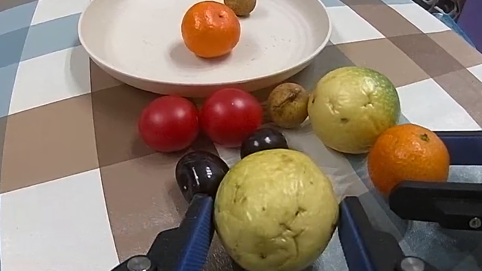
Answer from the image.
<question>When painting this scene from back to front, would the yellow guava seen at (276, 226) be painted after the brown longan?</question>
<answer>Yes.</answer>
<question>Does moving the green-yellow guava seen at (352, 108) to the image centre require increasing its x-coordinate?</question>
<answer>No.</answer>
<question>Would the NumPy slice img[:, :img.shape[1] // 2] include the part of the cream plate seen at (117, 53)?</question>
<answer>Yes.</answer>
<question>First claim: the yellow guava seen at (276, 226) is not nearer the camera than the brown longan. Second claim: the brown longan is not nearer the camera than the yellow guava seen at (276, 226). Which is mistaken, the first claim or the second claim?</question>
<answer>The first claim.</answer>
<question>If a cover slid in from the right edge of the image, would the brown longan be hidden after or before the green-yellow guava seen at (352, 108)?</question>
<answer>After.</answer>
